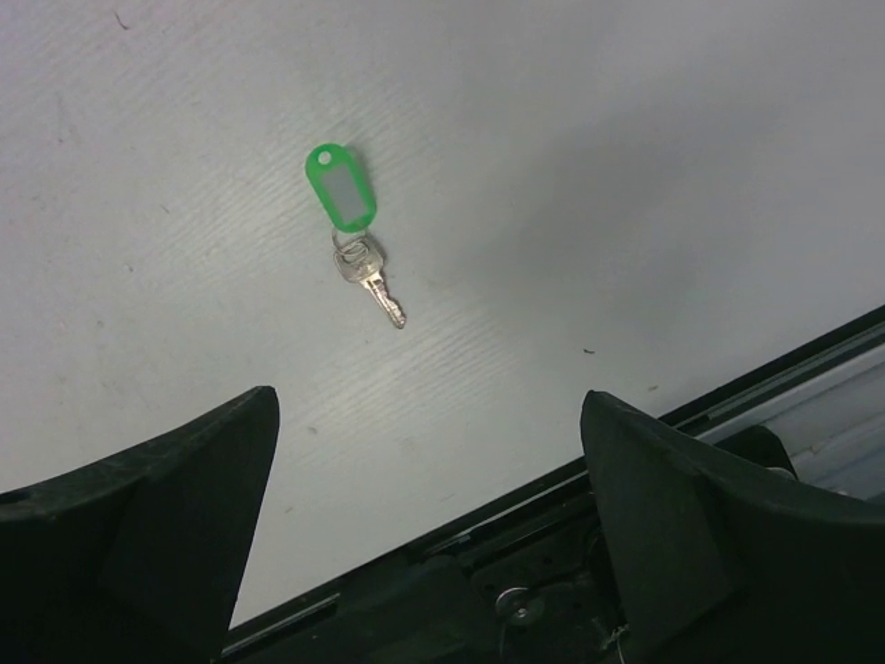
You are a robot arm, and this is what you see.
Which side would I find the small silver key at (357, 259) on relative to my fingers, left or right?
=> Relative to the end effector, the small silver key at (357, 259) falls on the left.
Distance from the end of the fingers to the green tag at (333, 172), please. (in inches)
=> The distance separating the green tag at (333, 172) from the fingertips is 6 in.
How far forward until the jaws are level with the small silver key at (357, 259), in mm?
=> The gripper's remaining advance to be level with the small silver key at (357, 259) is 127 mm.
